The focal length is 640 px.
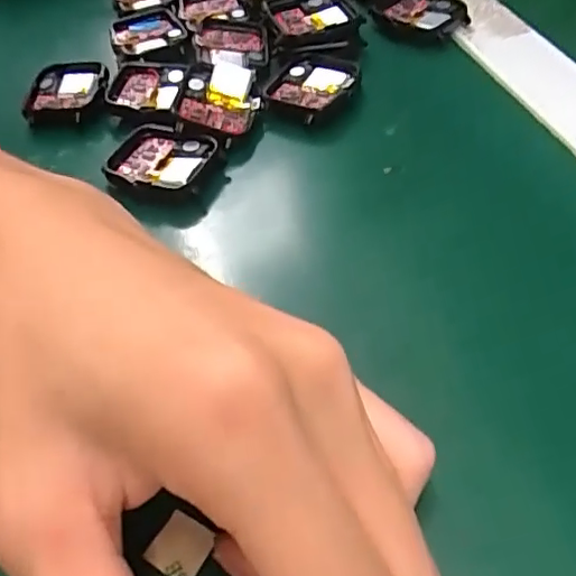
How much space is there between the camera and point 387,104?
29.9 centimetres

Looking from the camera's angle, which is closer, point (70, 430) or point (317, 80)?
point (70, 430)

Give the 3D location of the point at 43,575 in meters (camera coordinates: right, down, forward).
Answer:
(-0.048, 0.056, 0.127)

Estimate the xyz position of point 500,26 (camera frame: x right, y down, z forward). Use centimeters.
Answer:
(11.3, -13.9, 33.6)

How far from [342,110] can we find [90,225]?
5.97 inches

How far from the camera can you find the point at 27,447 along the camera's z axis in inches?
5.27

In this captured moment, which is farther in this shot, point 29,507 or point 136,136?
point 136,136

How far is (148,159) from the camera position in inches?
10.84

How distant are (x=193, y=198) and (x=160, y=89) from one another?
0.08 metres

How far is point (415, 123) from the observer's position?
295 mm

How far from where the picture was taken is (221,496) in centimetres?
11.4

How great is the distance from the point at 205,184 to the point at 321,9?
13.2cm

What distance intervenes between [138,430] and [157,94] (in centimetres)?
22.5

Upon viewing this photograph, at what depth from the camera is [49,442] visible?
0.437ft

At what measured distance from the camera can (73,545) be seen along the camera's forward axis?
0.13 m

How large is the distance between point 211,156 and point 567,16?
677mm

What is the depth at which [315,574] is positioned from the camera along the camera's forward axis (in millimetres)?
112

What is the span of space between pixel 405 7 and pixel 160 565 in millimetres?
295

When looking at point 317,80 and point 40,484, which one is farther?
point 317,80

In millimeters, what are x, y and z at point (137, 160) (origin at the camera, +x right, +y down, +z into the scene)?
(-65, -55, 274)

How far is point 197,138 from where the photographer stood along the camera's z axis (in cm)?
27.6
